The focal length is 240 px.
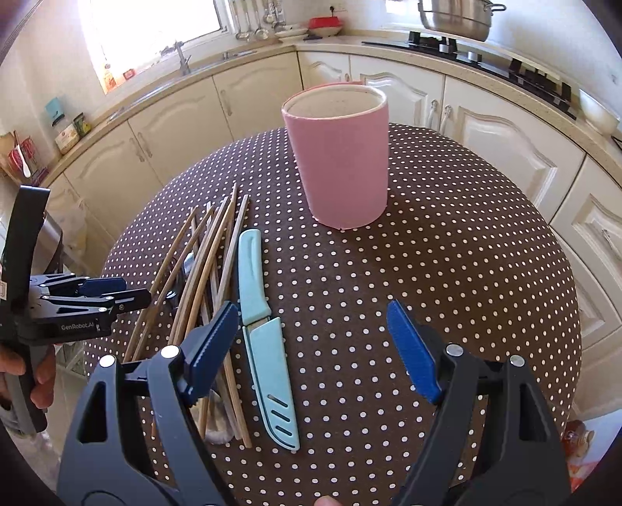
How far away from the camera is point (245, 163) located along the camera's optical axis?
31.1 centimetres

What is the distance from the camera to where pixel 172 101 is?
778 mm

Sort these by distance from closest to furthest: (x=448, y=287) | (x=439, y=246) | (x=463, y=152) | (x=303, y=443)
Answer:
(x=303, y=443) < (x=448, y=287) < (x=439, y=246) < (x=463, y=152)

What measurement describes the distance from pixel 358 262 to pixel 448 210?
0.360ft

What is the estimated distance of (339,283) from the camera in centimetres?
18.4

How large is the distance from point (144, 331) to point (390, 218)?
25.6cm

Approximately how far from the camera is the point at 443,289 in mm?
164

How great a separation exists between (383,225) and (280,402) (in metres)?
0.167

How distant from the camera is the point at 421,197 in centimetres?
22.6

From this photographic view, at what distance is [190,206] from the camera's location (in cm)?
27.4

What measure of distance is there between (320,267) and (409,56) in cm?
65.3

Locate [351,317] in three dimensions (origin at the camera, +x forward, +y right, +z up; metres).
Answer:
(0.164, 0.028, -0.056)

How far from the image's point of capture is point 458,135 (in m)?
0.514

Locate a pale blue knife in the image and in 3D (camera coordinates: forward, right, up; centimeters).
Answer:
[261,323], at (16.6, -3.8, -6.2)

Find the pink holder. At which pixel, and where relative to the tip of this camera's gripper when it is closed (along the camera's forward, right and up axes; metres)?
(338, 156), offset (0.027, 0.017, 0.093)

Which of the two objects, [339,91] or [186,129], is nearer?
[339,91]

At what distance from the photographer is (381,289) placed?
6.85 inches

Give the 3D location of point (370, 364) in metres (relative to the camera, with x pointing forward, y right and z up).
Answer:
(0.141, 0.038, -0.082)

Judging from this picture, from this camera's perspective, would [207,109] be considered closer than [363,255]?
No
